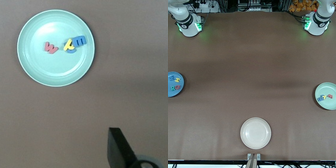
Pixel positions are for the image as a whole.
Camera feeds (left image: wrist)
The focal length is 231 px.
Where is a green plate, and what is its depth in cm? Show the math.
Pixel: (27, 67)
Edge pixels: (28, 20), (83, 75)
Size in pixels = sqrt((83 - 28)^2 + (75 - 20)^2) = 78 px
Actual size: about 20.1 cm
Distance from the camera = focal length * actual size / size in pixels = 231 * 20.1 / 78 = 59.5 cm
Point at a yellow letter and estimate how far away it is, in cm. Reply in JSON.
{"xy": [68, 45], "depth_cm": 59.5}
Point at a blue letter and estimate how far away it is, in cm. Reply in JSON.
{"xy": [81, 41], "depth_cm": 59.2}
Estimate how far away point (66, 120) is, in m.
0.64
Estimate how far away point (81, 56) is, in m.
0.61
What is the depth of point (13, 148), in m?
0.66
